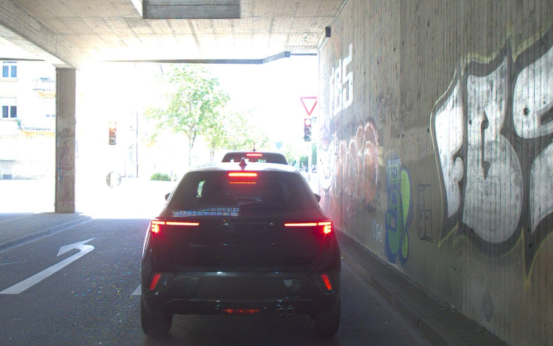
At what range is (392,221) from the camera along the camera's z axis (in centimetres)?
800

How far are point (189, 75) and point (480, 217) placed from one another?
50.3 meters

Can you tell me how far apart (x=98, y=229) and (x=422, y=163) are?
27.9ft

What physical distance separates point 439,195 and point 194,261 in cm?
315

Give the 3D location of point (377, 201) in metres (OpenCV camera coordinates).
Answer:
(1.69, 0.46, 8.88)

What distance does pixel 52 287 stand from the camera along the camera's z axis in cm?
655

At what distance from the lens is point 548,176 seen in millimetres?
3943

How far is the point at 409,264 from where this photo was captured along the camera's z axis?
7261mm

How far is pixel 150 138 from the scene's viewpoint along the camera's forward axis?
58.4 metres

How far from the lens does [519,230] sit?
4.35 metres

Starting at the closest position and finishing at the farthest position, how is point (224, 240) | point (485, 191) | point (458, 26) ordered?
1. point (224, 240)
2. point (485, 191)
3. point (458, 26)

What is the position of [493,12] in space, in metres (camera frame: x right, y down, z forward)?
(1.94, -1.36, 4.73)

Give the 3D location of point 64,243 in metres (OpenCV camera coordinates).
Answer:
(-4.08, 1.30, 10.13)

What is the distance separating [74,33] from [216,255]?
441 inches

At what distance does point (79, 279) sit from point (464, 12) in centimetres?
565

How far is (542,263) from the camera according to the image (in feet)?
13.1

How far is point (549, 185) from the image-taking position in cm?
392

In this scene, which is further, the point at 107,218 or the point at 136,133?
the point at 136,133

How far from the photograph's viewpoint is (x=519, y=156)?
436cm

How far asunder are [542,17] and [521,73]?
46 centimetres

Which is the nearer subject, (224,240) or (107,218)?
(224,240)

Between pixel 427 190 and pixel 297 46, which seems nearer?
pixel 427 190

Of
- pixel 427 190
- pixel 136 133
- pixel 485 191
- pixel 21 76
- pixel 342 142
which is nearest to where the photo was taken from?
pixel 485 191
